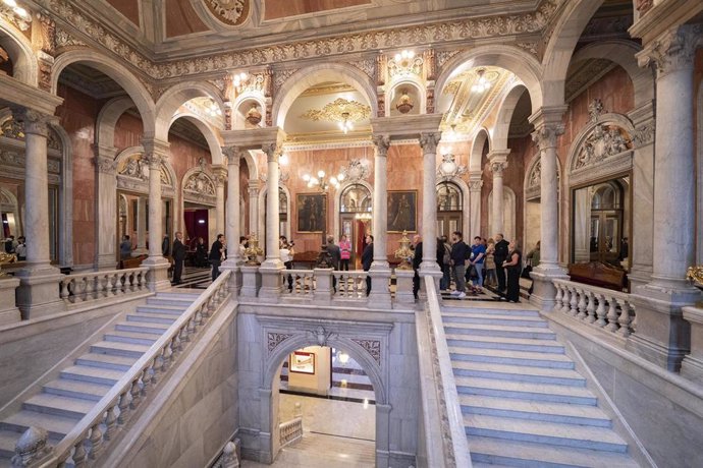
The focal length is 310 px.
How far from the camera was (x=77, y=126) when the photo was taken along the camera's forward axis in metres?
8.35

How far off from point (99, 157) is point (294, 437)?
941 centimetres

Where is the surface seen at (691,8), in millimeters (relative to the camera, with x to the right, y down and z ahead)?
(3292, -2187, 2967)

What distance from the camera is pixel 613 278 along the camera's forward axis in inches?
256

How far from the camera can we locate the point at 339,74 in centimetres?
693

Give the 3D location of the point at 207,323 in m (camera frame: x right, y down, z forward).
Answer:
(-2.81, 1.74, 5.96)

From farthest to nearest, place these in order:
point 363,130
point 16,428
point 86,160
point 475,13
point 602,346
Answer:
point 363,130, point 86,160, point 475,13, point 16,428, point 602,346

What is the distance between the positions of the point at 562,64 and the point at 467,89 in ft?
11.2

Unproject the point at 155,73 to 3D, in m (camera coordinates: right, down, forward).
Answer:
(-5.01, -4.10, 7.82)

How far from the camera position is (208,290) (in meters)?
6.21

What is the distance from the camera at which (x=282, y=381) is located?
40.4 feet

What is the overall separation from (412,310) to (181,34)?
846 centimetres

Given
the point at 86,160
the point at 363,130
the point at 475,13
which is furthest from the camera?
the point at 363,130

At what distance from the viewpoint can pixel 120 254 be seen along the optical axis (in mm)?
9375

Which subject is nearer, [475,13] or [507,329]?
[507,329]

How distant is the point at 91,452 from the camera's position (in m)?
3.72

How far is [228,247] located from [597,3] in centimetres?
828

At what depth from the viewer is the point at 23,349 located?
4984 mm

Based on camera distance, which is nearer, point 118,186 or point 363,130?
point 118,186

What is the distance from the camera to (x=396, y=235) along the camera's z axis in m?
12.5

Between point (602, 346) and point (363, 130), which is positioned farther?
point (363, 130)

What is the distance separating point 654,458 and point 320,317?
4.90 metres

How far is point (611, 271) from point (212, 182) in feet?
45.5
